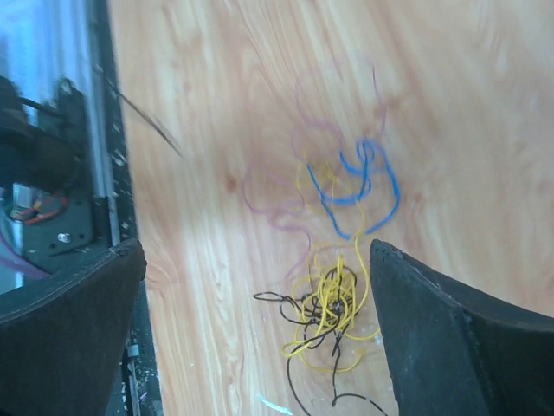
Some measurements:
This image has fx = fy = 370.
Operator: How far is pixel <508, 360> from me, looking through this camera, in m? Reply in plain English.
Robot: Estimated at 0.06m.
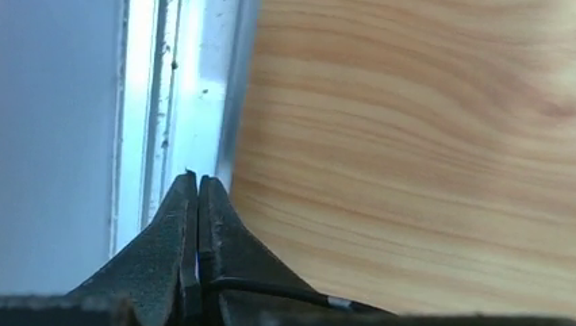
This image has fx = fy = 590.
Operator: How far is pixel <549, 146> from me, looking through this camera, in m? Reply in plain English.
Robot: Estimated at 0.13m.
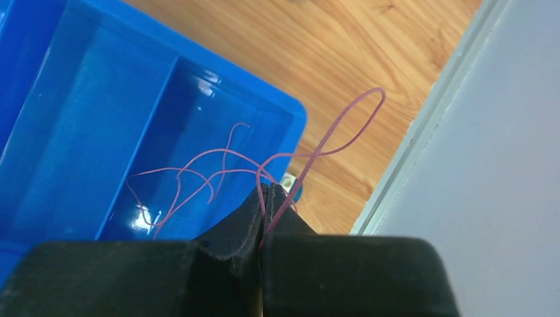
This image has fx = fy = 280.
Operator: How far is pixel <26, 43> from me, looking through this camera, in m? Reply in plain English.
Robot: Estimated at 0.18m.
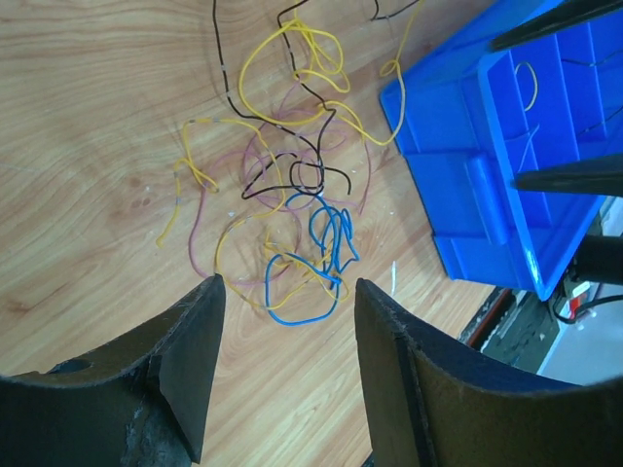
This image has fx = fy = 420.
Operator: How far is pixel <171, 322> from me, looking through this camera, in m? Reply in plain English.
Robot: Estimated at 0.10m.
